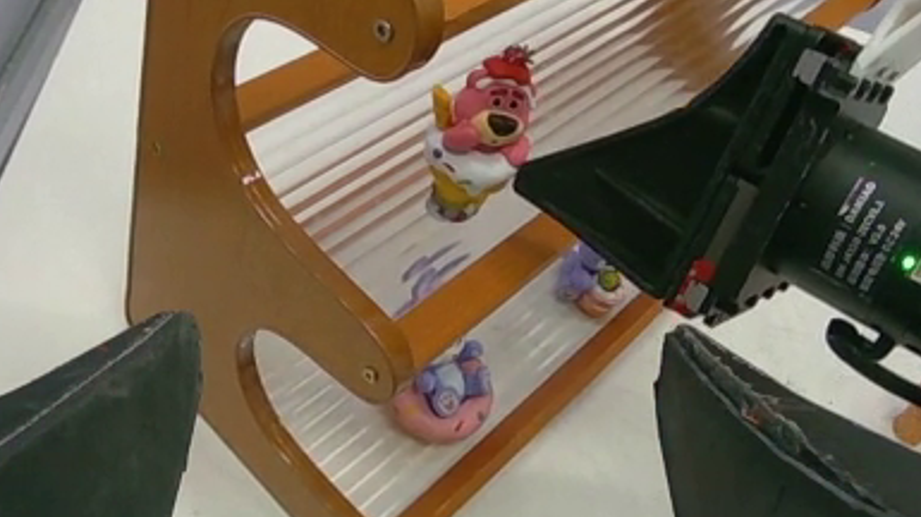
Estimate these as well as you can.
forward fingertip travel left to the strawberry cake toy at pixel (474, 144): 17 centimeters.
